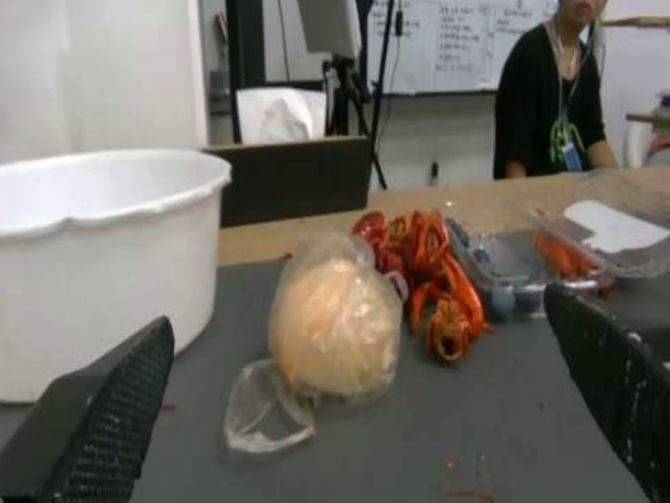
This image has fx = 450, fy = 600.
<question>If I'm looking through this camera, how far away is pixel <637, 3>?
(A) 2.91 m (B) 1.71 m</question>
<answer>(A) 2.91 m</answer>
<question>Where along the depth axis is pixel <574, 272>, counting from the camera?
(A) 0.41 m (B) 0.24 m</question>
<answer>(A) 0.41 m</answer>
<question>What is the Euclidean distance between pixel <661, 56> and pixel <542, 154>?
(A) 0.86 m (B) 1.72 m</question>
<answer>(B) 1.72 m</answer>
<question>Does the camera see pixel <530, 448> at a greater distance than pixel <553, 149>?
(A) Yes (B) No</question>
<answer>(B) No</answer>
<question>What's the distance to pixel <542, 154> from the camera position?
(A) 1.08 m (B) 1.84 m</question>
<answer>(B) 1.84 m</answer>
<question>Which of pixel <22, 191> and pixel <661, 56> is at the greater distance from the camera?
(A) pixel <22, 191> (B) pixel <661, 56></question>
<answer>(B) pixel <661, 56></answer>
